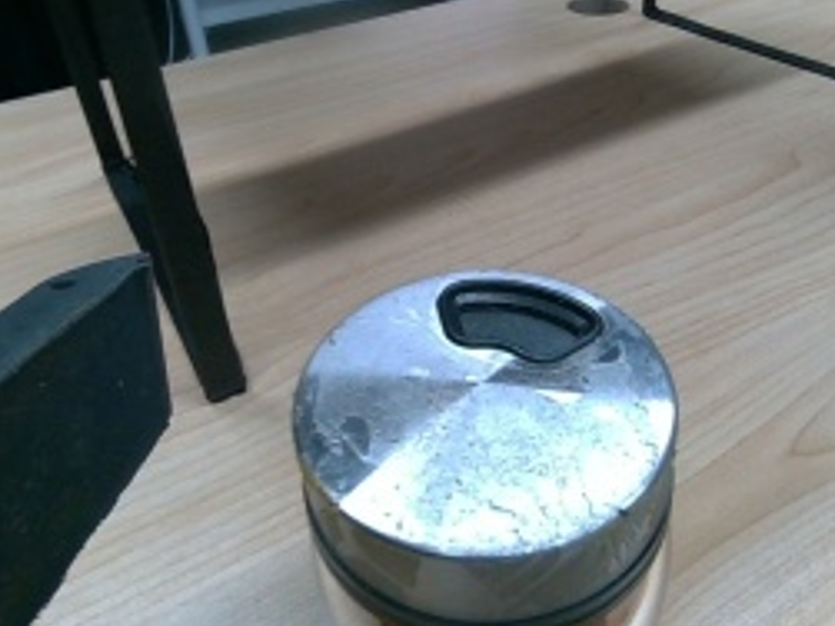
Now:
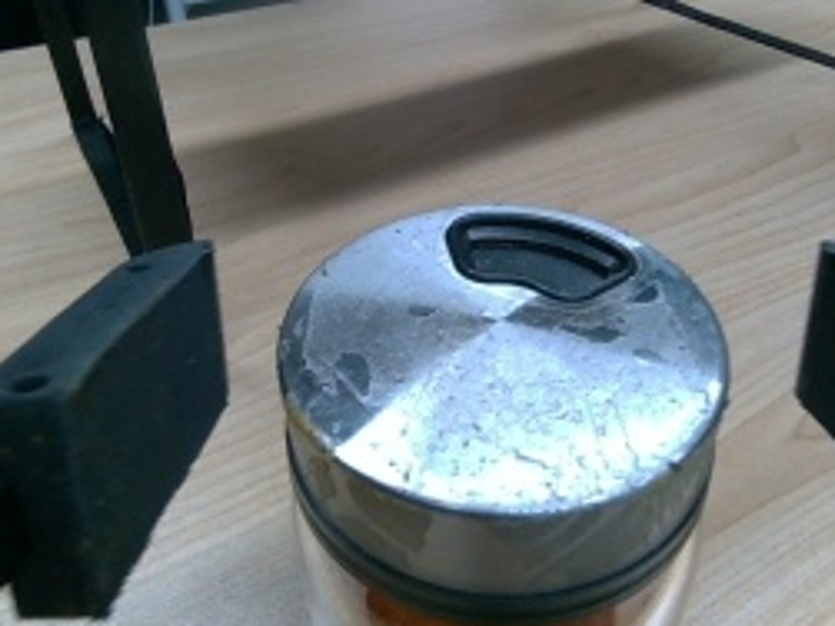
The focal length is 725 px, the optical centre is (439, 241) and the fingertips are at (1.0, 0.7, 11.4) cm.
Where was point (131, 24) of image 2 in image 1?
[148, 87]
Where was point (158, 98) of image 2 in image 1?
[177, 144]
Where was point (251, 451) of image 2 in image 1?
[277, 479]
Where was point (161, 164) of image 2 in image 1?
[183, 208]
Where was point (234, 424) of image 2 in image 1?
[262, 454]
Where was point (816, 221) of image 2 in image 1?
[816, 237]
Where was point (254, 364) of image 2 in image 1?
[279, 396]
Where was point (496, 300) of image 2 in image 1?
[478, 364]
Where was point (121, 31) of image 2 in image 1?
[140, 84]
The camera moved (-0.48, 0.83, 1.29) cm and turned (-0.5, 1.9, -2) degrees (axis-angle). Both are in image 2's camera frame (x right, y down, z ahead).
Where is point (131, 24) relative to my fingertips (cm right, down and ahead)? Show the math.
Match in image 1: (148, 87)
Lens distortion: small
Corrected for the turn = (148, 87) rotated by (0.5, -1.9, 2) degrees = (125, 68)
Disparity in y = 68 − 24 = 44 px
Pixels from centre = 68 − 241 = -173 px
Depth = (focal length × move down − pixels from centre × move ahead) / disparity = (725 × 0.83 − (-173) × 1.29) / 44 = (601.75 − (-223.17)) / 44 = 824.92 / 44 = 18.7 cm
Right of the camera = (x − centre x) × depth / focal length = (131 − 439) × 18.7 / 725 = -7.9 cm
Down from the camera = (y − centre y) × depth / focal length = (24 − 241) × 18.7 / 725 = -5.6 cm
Offset = (right, down, depth) − fingertips = (-7.9, -5.6, 18.7) − (1.0, 0.7, 11.4) = (-8.9, -6.3, 7.3) cm
Between the fingers? no
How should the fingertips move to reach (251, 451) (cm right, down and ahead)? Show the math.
Match in image 1: (277, 479)
Lens distortion: small
Corrected for the turn = (277, 479) rotated by (0.5, -1.9, 2) degrees = (244, 468)
Disparity in y = 468 − 451 = 17 px
Pixels from centre = 468 − 241 = 227 px
Depth = (focal length × move down − pixels from centre × move ahead) / disparity = (725 × 0.83 − 227 × 1.29) / 17 = (601.75 − 292.83) / 17 = 308.92 / 17 = 18.2 cm
Right of the camera = (x − centre x) × depth / focal length = (251 − 439) × 18.2 / 725 = -4.7 cm
Down from the camera = (y − centre y) × depth / focal length = (451 − 241) × 18.2 / 725 = 5.3 cm
Offset = (right, down, depth) − fingertips = (-4.7, 5.3, 18.2) − (1.0, 0.7, 11.4) = (-5.7, 4.6, 6.8) cm
Between the fingers? no
